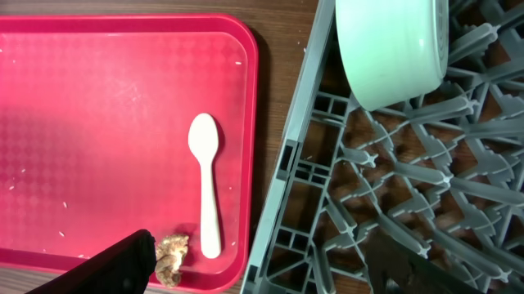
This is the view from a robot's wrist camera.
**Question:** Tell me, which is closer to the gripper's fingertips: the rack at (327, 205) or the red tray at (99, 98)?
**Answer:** rack

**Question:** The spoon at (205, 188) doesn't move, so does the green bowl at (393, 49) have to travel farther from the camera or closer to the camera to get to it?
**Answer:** farther

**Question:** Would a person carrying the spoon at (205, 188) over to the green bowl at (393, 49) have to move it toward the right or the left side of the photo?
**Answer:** right

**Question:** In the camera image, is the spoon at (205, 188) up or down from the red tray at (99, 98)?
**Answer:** down

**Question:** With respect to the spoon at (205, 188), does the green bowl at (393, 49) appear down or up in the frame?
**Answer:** up

